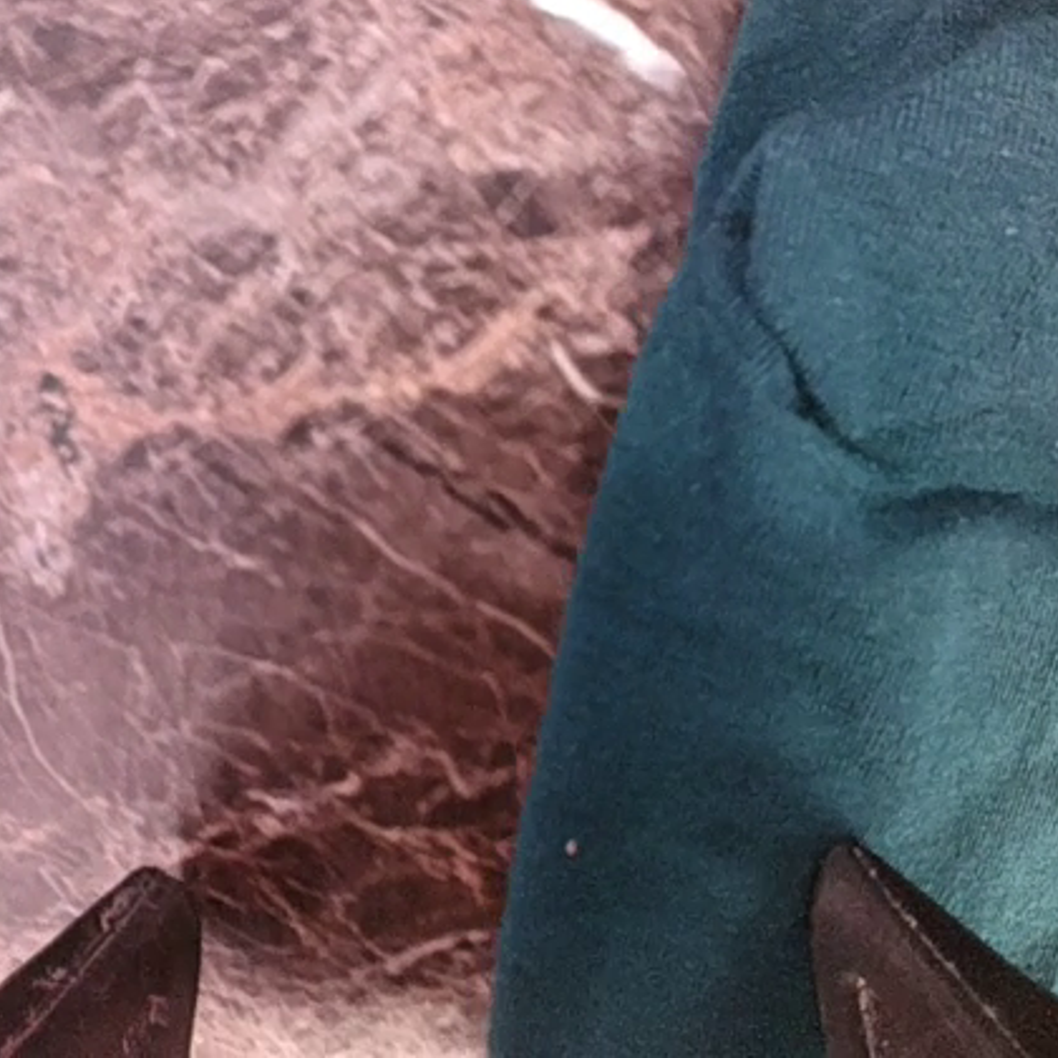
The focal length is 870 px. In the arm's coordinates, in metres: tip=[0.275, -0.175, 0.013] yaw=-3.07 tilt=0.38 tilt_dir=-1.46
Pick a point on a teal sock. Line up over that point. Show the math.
Teal sock: pixel (895, 605)
Going straight down, the gripper lands at: (503, 898)
Gap right in the image ~ 0.043 m
Gap up in the image ~ 0.035 m
Image right, in the arm's axes = (cos(yaw), sin(yaw)) = (cos(-3.07), sin(-3.07)) = (-0.997, -0.072)
Image up, in the arm's axes = (-sin(yaw), cos(yaw)) = (0.072, -0.997)
Move = gap right * image right + gap up * image up = 0.043 * (-0.997, -0.072) + 0.035 * (0.072, -0.997) = (-0.040, -0.038) m
Goal = tip + move = (0.275, -0.175) + (-0.040, -0.038) = (0.235, -0.213) m
Distance to move = sqrt((-0.040)**2 + (-0.038)**2) = 0.055 m
Lined up already (within 0.02 m)? 0.055 >= 0.02, so no
